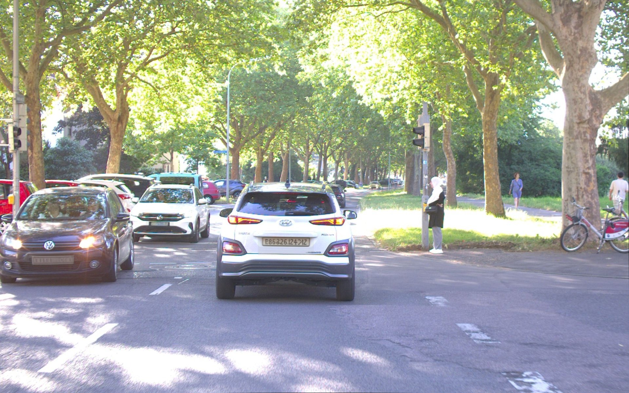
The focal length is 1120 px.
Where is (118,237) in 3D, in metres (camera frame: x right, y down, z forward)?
(-2.93, 0.68, 16.98)

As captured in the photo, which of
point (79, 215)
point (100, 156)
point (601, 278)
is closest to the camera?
point (79, 215)

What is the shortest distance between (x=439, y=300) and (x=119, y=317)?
458 cm

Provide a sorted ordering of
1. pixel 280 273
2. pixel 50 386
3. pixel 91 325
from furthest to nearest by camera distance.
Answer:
pixel 280 273, pixel 91 325, pixel 50 386

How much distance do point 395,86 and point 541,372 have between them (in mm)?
42462

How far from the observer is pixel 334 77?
64.4m

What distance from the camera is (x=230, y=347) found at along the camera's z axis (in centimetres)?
1057

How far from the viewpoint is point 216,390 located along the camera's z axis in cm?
850

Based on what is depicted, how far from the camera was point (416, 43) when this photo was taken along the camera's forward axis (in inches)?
1771

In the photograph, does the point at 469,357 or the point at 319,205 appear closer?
the point at 469,357

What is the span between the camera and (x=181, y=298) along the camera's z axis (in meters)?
15.0

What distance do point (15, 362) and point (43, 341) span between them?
4.61 feet

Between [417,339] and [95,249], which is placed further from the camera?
[95,249]

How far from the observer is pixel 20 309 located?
538 inches

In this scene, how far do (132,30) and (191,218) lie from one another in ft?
48.7

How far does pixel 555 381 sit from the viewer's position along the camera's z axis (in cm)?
894

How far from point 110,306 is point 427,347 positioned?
15.8 ft

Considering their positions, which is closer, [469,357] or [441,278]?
[469,357]

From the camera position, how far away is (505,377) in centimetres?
918

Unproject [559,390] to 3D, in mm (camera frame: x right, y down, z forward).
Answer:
(1876, 1497, 8526)

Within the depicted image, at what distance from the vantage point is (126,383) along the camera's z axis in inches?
344

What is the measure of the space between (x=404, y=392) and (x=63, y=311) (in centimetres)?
610

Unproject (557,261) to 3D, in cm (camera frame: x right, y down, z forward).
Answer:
(488, 136, 2238)
